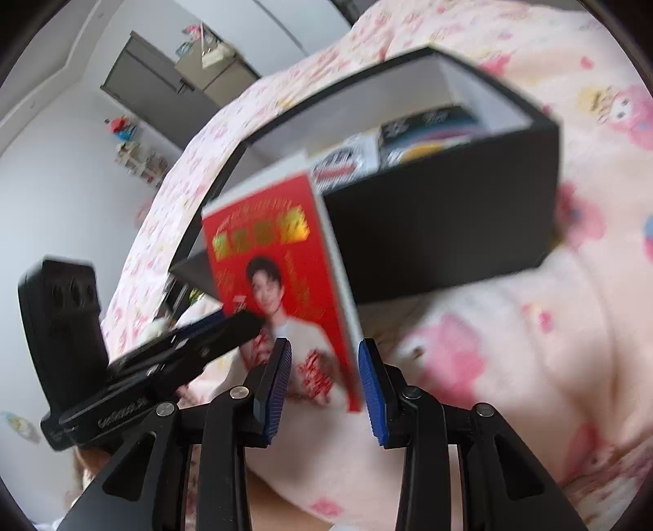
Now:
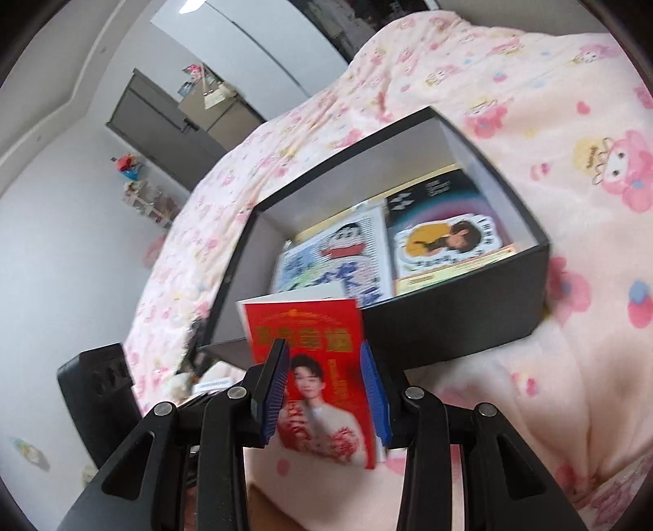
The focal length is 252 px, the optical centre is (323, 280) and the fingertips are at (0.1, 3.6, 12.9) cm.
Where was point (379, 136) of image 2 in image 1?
[375, 70]
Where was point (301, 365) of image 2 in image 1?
[258, 269]
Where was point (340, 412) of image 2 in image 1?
[306, 326]
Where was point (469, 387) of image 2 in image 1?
[471, 319]
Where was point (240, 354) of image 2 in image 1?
[202, 272]
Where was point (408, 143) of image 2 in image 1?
[405, 79]
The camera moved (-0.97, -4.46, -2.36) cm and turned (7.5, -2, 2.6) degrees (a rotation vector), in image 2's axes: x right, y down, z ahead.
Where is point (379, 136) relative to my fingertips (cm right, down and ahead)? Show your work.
In image 1: (375, 70)
Lens distortion: too large to triangulate
Depth ~ 26.5 cm
Right of the camera ~ 6.8 cm
Down from the camera ~ -17.4 cm
Offset = (right, down, depth) - fingertips = (6.8, -17.4, 26.5) - (0.1, 3.6, 12.9) = (6.7, -21.0, 13.6) cm
Is that point where the fingertips would close? no
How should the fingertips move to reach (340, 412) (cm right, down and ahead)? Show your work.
In image 1: (306, 326)
Lens distortion: too large to triangulate
Depth ~ 15.1 cm
Right of the camera ~ 1.2 cm
Down from the camera ~ 8.8 cm
Offset = (right, down, depth) - fingertips = (1.2, 8.8, 15.1) - (0.1, 3.6, 12.9) = (1.1, 5.2, 2.2) cm
Is that point where the fingertips would close? no
